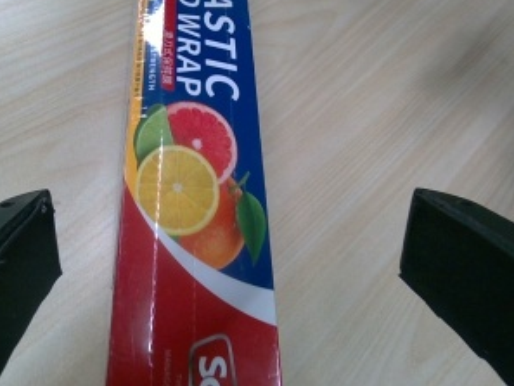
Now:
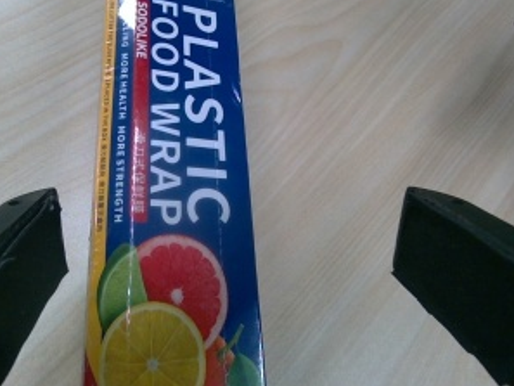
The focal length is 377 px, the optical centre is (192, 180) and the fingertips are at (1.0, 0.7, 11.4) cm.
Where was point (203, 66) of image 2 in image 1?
out of view
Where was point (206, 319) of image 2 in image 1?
[220, 163]
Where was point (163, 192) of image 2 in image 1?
[187, 73]
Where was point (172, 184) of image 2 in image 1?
[193, 68]
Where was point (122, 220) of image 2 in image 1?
[154, 88]
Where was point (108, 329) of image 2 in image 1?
[143, 160]
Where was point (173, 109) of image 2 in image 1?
[195, 19]
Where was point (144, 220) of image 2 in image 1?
[171, 89]
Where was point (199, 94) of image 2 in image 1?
[216, 11]
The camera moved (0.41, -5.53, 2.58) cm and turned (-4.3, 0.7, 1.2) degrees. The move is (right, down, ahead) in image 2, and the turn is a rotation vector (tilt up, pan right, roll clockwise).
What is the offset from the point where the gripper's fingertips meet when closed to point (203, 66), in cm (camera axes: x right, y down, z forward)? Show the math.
In image 1: out of view, so can't triangulate
Depth: about 13.6 cm
Right of the camera = (x - centre x) * depth / focal length = (203 - 192) * 13.6 / 377 = 0.4 cm
Down from the camera = (y - centre y) * depth / focal length = (66 - 180) * 13.6 / 377 = -4.1 cm
Offset = (right, down, depth) - fingertips = (0.4, -4.1, 13.6) - (1.0, 0.7, 11.4) = (-0.6, -4.8, 2.2) cm
Would the fingertips close on that exact spot? no
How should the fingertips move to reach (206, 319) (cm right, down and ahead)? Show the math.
In image 1: (220, 163)
Lens distortion: small
With the camera's turn undone = (220, 163) rotated by (4.3, -0.7, -1.2) degrees = (215, 134)
Shift in y = 134 - 319 = -185 px
Pixels from centre = 134 - 180 = -46 px
Depth = (focal length * move down - pixels from centre * move ahead) / shift = (377 * (-5.53) - (-46) * 2.58) / (-185) = (-2084.81 - (-118.68)) / (-185) = -1966.13 / (-185) = 10.6 cm
Right of the camera = (x - centre x) * depth / focal length = (206 - 192) * 10.6 / 377 = 0.4 cm
Down from the camera = (y - centre y) * depth / focal length = (319 - 180) * 10.6 / 377 = 3.9 cm
Offset = (right, down, depth) - fingertips = (0.4, 3.9, 10.6) - (1.0, 0.7, 11.4) = (-0.6, 3.2, -0.8) cm
Would the fingertips close on that exact spot? no
